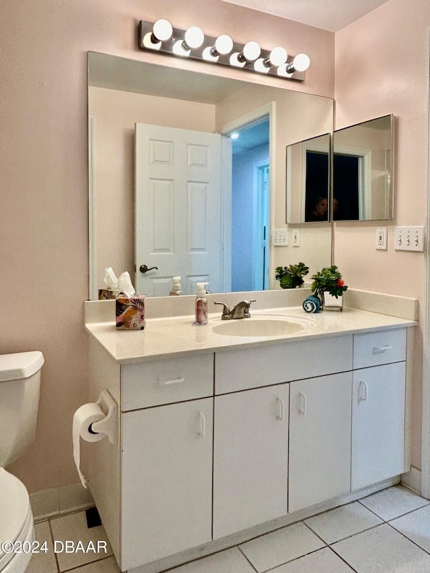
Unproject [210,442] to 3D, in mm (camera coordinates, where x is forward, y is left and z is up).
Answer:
(1483, 14, -518)

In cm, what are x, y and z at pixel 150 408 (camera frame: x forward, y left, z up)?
(138, 20, -38)

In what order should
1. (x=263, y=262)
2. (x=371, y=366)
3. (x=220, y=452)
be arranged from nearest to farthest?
(x=220, y=452) → (x=371, y=366) → (x=263, y=262)

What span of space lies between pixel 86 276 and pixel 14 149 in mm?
530

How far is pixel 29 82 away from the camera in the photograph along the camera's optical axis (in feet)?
5.38

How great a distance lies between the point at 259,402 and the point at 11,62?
4.93 feet

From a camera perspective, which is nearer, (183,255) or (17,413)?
(17,413)

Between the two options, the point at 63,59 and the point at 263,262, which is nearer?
the point at 63,59

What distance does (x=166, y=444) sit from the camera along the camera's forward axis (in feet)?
4.62

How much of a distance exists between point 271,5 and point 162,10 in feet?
1.68

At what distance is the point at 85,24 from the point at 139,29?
0.22 metres

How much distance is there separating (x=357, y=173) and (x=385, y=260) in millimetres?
458

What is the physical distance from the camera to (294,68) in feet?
6.95

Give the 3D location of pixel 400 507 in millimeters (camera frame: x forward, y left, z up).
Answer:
(1851, -766, -916)

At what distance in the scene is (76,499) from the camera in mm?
1825

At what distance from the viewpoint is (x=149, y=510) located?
139cm

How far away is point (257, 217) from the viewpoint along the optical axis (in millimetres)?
2133

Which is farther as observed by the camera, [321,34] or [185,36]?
[321,34]

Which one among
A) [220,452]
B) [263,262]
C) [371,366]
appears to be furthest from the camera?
[263,262]

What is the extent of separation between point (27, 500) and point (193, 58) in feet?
5.81

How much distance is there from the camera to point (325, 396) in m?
1.72

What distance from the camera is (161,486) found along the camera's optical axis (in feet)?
4.63
